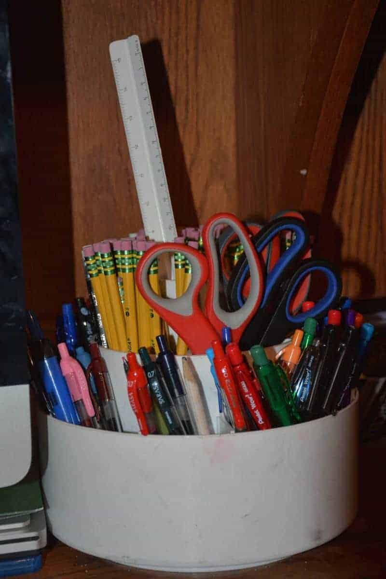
the blue handled scissors at (282,286) grasp width: 8.9 cm
grip width for the red handled scissors at (201,273): 8.0 cm
estimated 3D distance, the red handled scissors at (201,273) to the plastic ruler at (142,139): 11.3 cm
the white plastic organizer caddy at (199,489) longest dimension: 18.6 cm
distance the white plastic organizer caddy at (199,489) to the blue handled scissors at (282,286): 14.6 cm
width of the plastic ruler at (142,139) in scene: 2.0 cm
